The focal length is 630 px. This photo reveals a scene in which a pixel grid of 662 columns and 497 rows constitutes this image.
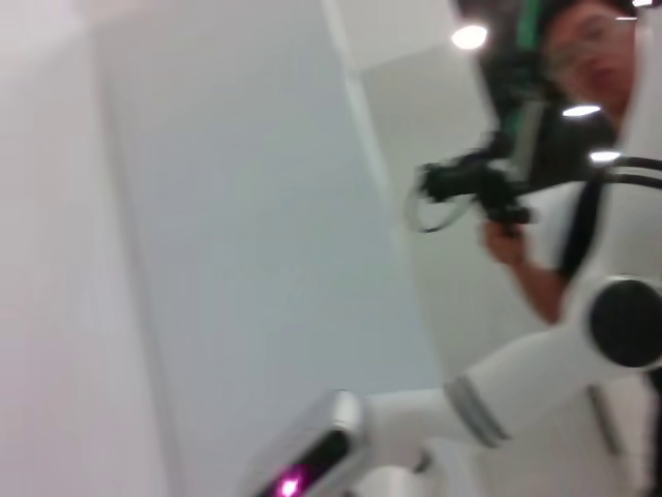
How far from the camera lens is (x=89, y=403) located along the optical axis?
0.721 metres

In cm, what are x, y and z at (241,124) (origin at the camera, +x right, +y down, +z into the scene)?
(-12.6, -19.4, 96.6)

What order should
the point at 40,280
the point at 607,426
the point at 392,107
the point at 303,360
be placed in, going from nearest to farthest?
1. the point at 40,280
2. the point at 303,360
3. the point at 607,426
4. the point at 392,107

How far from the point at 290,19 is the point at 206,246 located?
14.53 inches

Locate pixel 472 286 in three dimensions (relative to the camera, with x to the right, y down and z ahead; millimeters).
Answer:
(421, 99, 1795)

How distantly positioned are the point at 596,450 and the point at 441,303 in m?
0.544

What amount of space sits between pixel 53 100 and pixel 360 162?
416 mm

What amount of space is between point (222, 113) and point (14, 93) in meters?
0.311

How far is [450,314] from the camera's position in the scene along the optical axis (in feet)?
5.902

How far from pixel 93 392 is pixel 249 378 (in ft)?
0.745

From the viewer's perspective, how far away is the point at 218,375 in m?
0.910

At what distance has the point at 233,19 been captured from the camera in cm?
99.6

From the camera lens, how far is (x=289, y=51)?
3.142ft

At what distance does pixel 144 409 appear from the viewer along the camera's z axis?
830 mm

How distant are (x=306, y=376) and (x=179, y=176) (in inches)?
14.70

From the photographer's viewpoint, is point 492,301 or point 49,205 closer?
point 49,205

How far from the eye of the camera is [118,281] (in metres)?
0.860

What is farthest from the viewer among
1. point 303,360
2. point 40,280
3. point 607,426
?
point 607,426

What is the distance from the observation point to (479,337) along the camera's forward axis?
69.42 inches

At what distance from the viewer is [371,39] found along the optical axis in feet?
6.392

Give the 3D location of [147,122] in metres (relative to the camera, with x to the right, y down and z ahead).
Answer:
(-0.285, -0.208, 1.024)

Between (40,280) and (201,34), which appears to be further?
(201,34)

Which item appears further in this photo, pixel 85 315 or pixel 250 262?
pixel 250 262
